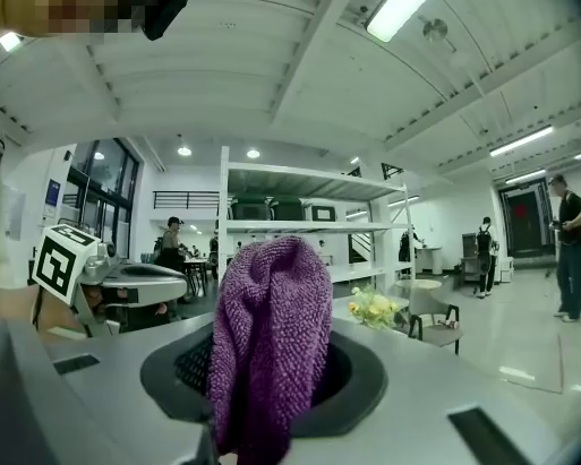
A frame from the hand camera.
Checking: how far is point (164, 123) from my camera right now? 4.5 ft.
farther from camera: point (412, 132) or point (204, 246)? Point (204, 246).
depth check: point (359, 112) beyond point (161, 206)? No.
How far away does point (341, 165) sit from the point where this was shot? 20.3 ft.
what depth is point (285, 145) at 17.9 ft.
